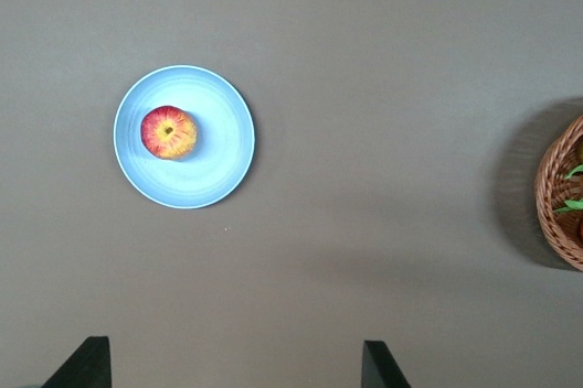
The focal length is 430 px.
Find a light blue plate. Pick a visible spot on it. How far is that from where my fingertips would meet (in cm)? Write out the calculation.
Where the fingertips would meet: at (237, 365), depth ≈ 16.4 cm
Light blue plate: at (192, 182), depth ≈ 62.7 cm
Ahead = object depth - fingertip depth = 62.7 - 16.4 = 46.3 cm
Right of the fingertips ≈ -9.4 cm
Down from the fingertips ≈ -9.4 cm
Total distance = sqrt(ahead^2 + right^2 + down^2) = sqrt(46.3^2 + (-9.4)^2 + (-9.4)^2) = 48.2 cm
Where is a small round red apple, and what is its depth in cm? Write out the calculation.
Position in the image: (168, 128)
Opposite edges: (140, 132), (195, 132)
Size in the image = 195 - 140 = 55 px
Actual size ≈ 7.2 cm
Distance from the camera = focal length * actual size / size in the image = 430 * 7.2 / 55 = 56.3 cm
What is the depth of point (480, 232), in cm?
63.1
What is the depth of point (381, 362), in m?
0.132
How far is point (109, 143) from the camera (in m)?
0.634
